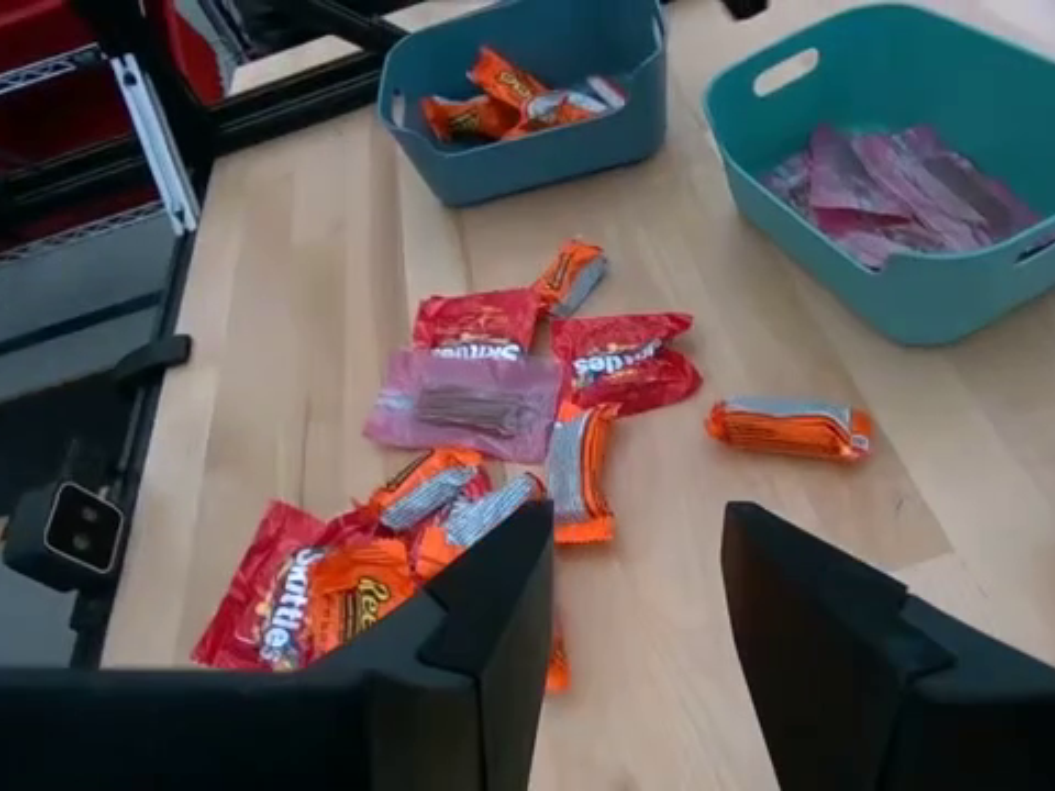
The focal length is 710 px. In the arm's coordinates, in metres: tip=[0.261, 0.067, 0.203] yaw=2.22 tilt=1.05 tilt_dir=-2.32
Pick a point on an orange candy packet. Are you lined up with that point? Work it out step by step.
Orange candy packet: at (563, 286)
Going straight down, the gripper lands at: (762, 775)
Offset right in the image ≈ -0.076 m
Offset up in the image ≈ 0.271 m
Image right, in the arm's axes = (cos(yaw), sin(yaw)) = (cos(2.22), sin(2.22)) = (-0.605, 0.797)
Image up, in the arm's axes = (-sin(yaw), cos(yaw)) = (-0.797, -0.605)
Move = offset right × image right + offset up × image up = -0.076 × (-0.605, 0.797) + 0.271 × (-0.797, -0.605) = (-0.170, -0.225) m
New position = tip + move = (0.261, 0.067) + (-0.170, -0.225) = (0.091, -0.158) m
Length of the move = √((-0.170)² + (-0.225)²) = 0.282 m
Lined up (within 0.02 m)? 0.282 ≥ 0.02, so no
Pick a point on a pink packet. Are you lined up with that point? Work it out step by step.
Pink packet: at (456, 403)
Going straight down, the gripper lands at: (762, 775)
Offset right in the image ≈ -0.142 m
Offset up in the image ≈ 0.200 m
Image right, in the arm's axes = (cos(yaw), sin(yaw)) = (cos(2.22), sin(2.22)) = (-0.605, 0.797)
Image up, in the arm's axes = (-sin(yaw), cos(yaw)) = (-0.797, -0.605)
Move = offset right × image right + offset up × image up = -0.142 × (-0.605, 0.797) + 0.200 × (-0.797, -0.605) = (-0.073, -0.234) m
New position = tip + move = (0.261, 0.067) + (-0.073, -0.234) = (0.188, -0.167) m
Length of the move = √((-0.073)² + (-0.234)²) = 0.245 m
Lined up (within 0.02 m)? 0.245 ≥ 0.02, so no
